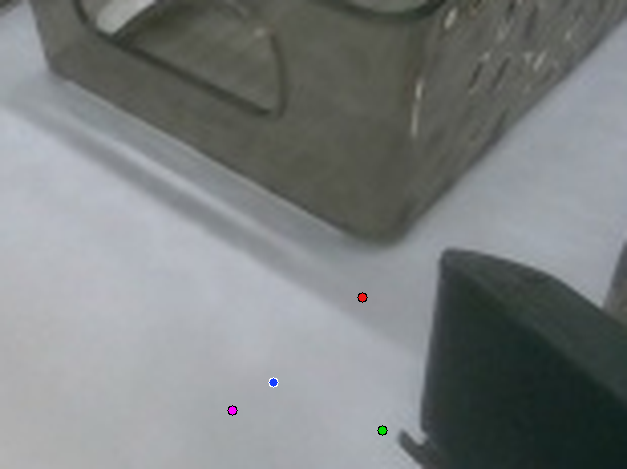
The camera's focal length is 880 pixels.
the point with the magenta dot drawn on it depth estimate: 22.1cm
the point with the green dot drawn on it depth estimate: 21.9cm
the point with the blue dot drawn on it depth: 22.7cm
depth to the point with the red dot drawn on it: 24.5cm
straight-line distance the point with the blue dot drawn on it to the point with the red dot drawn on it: 3.6cm
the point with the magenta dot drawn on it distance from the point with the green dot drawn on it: 3.6cm
